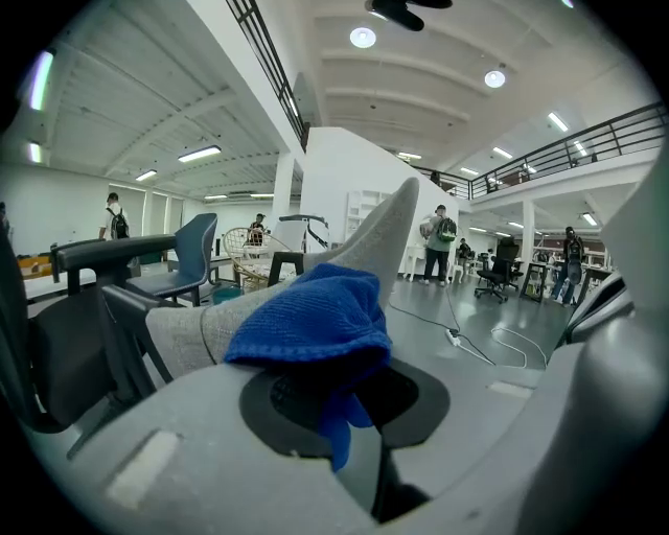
A string stretched from the spot at pixel column 388, row 123 to the spot at pixel column 366, row 169 would measure 414 centimetres.
The camera sees the spot at pixel column 433, row 266 at a depth of 307 centimetres.
In camera coordinates, the spot at pixel column 366, row 169 has a depth of 324 centimetres.
